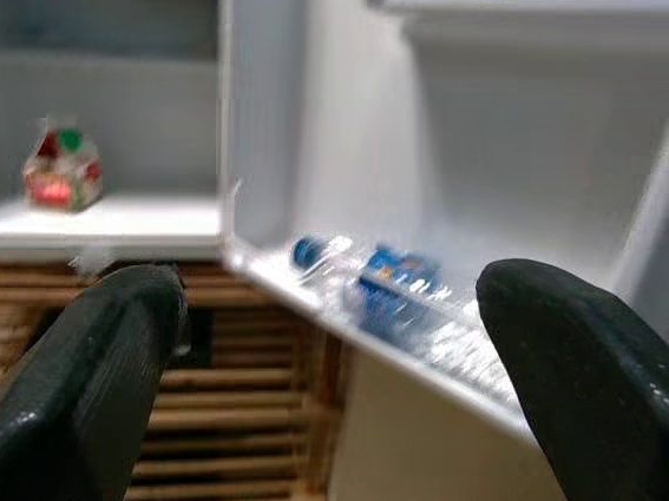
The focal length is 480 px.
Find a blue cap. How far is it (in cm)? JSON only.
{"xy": [308, 249], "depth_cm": 38.0}
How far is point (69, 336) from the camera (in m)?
0.067
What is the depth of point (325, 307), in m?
0.349
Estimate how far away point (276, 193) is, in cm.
42.2
